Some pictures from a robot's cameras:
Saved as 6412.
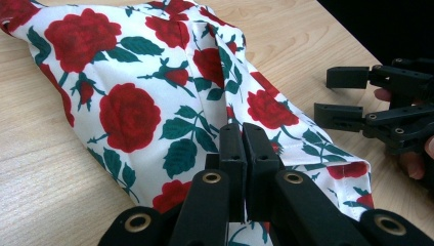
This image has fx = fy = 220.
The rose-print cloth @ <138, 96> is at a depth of 0.116 metres.
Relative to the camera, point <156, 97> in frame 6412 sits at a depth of 0.117 metres.
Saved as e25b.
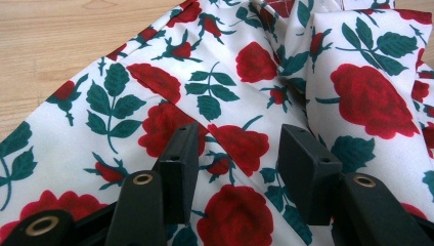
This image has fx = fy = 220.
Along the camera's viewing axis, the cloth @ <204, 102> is 0.127 metres out.
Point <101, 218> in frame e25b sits 0.062 metres from the camera.
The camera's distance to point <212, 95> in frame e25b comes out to 0.131 metres.
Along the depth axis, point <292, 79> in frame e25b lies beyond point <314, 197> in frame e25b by 0.060 metres.
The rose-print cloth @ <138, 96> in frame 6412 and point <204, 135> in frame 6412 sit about 0.040 metres from each other.
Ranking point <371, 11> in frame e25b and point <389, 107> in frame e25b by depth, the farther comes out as point <371, 11> in frame e25b.
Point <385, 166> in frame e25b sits 0.090 metres from the camera.
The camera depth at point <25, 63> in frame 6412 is 0.148 metres.
